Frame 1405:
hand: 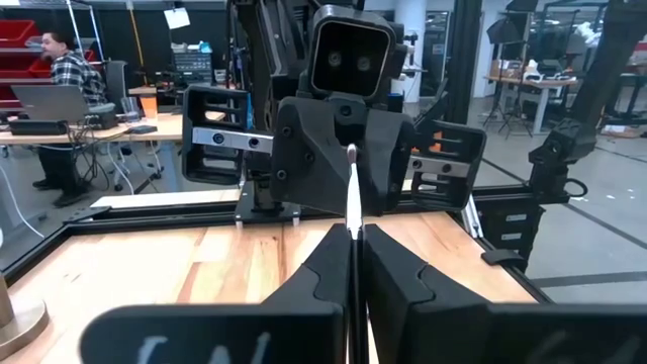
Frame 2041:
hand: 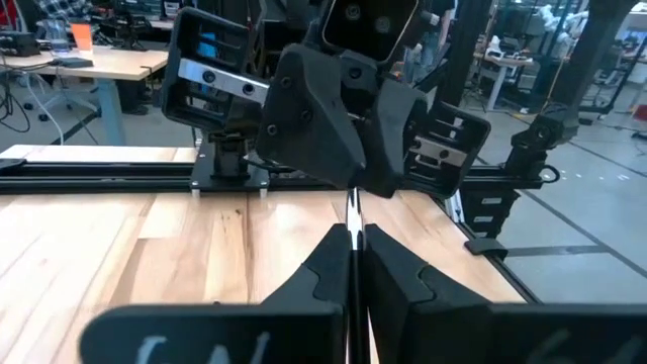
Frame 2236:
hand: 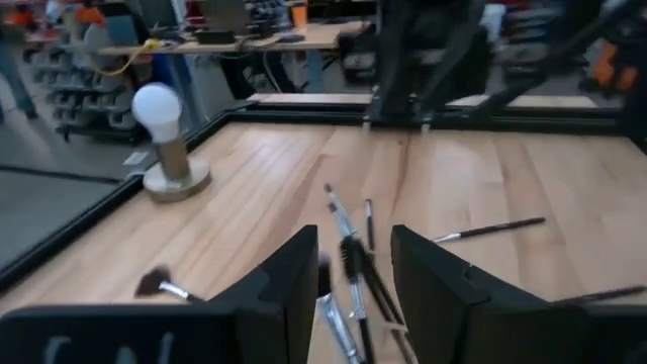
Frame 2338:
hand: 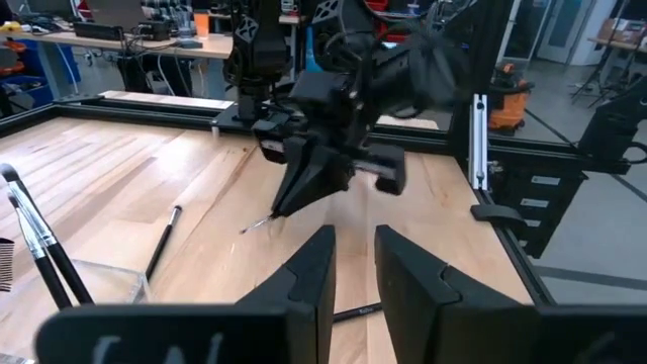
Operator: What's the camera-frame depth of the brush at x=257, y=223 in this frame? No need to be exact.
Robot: About 37 centimetres.
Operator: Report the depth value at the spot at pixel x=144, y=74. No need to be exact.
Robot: That's 202 centimetres.
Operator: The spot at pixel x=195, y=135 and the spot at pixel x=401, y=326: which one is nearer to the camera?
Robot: The spot at pixel x=401, y=326, it seems.
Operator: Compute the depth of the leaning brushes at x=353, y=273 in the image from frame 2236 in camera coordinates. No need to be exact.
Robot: Its depth is about 21 centimetres.
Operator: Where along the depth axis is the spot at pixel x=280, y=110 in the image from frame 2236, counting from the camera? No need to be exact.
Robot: The camera is 73 centimetres from the spot at pixel x=280, y=110 in the image from frame 2236.
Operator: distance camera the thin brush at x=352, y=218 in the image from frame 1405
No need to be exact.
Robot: About 11 centimetres.
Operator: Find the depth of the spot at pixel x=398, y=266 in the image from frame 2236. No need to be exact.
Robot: Estimated at 10 centimetres.
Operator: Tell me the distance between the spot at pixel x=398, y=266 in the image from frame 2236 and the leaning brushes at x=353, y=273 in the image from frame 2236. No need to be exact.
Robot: It's about 12 centimetres.
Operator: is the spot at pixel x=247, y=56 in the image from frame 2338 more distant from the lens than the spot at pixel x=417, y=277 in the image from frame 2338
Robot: Yes
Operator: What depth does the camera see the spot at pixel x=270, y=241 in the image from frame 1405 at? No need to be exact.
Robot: 57 centimetres or so.
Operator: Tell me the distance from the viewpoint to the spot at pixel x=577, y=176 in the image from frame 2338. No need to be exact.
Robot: The spot at pixel x=577, y=176 in the image from frame 2338 sits about 55 centimetres away.
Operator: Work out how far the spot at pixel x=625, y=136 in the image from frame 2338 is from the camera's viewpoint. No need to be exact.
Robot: I'd say 52 centimetres.
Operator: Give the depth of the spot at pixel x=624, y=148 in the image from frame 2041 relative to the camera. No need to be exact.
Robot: Estimated at 387 centimetres.
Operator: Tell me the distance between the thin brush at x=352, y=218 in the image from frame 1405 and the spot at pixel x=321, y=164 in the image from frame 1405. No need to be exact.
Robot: Looks like 6 centimetres.
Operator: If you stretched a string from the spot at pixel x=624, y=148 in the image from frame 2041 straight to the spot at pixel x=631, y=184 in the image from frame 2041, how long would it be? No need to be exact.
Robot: I get 112 centimetres.
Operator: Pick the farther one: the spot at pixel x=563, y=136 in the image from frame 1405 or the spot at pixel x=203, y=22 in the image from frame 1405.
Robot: The spot at pixel x=203, y=22 in the image from frame 1405 sits farther back.
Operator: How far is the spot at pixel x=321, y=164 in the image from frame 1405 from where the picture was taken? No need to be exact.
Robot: I'd estimate 16 centimetres.
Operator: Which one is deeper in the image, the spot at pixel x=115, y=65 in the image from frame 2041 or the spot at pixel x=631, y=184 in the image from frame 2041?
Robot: The spot at pixel x=631, y=184 in the image from frame 2041 is deeper.
